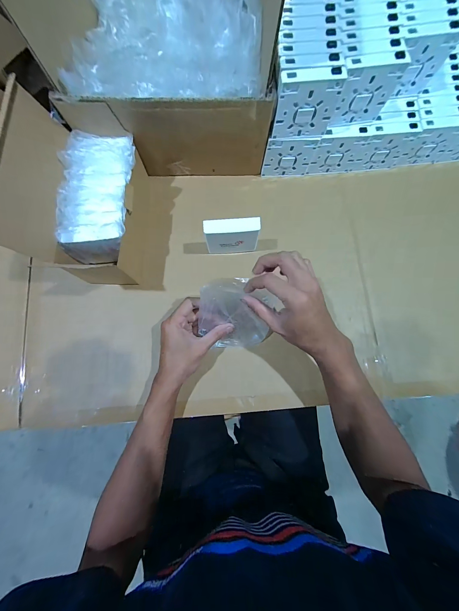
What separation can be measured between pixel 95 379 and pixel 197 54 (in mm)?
556

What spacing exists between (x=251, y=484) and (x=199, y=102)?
58.9cm

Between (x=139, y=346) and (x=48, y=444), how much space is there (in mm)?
1056

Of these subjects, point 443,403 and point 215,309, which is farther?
point 443,403

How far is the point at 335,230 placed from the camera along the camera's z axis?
0.463 metres

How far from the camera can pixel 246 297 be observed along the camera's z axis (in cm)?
32.7

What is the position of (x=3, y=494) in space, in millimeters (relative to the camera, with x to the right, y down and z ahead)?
(-936, 787, 1028)

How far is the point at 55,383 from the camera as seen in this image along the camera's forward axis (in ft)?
1.331

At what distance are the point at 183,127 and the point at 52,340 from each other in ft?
1.336

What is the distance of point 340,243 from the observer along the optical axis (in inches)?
18.04

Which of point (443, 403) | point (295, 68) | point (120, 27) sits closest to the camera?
point (295, 68)

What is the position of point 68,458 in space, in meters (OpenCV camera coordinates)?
(-0.705, 0.671, 1.082)

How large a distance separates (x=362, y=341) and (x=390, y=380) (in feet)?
0.247

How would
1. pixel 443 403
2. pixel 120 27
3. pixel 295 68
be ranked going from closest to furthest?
pixel 295 68, pixel 120 27, pixel 443 403

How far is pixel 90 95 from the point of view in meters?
0.331

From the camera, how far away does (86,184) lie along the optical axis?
1.213ft

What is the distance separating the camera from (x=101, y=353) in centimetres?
42.3

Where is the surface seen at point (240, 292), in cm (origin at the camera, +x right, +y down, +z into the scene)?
(1.6, -1.8, 34.1)

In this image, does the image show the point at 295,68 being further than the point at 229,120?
No

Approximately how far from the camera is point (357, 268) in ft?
1.494

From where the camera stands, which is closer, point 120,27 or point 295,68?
point 295,68

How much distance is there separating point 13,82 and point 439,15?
22.27 inches

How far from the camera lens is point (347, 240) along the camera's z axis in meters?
0.462
